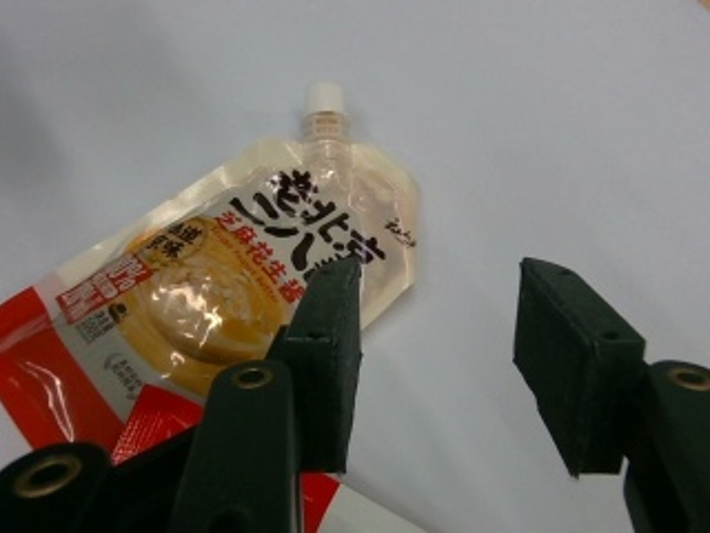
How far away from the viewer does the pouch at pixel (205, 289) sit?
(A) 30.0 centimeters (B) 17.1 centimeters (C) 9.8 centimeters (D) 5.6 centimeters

(B) 17.1 centimeters

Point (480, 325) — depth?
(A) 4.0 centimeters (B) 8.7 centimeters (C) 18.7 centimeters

(C) 18.7 centimeters

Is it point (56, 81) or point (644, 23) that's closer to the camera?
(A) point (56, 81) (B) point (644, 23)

(A) point (56, 81)

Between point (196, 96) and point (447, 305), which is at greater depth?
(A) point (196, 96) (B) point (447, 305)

(A) point (196, 96)

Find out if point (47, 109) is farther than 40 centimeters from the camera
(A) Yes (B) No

(B) No

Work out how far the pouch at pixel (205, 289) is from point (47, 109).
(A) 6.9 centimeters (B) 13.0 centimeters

(B) 13.0 centimeters

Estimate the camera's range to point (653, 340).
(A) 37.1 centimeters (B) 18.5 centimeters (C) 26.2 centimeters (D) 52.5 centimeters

(B) 18.5 centimeters

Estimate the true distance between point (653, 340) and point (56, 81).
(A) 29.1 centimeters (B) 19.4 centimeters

(A) 29.1 centimeters

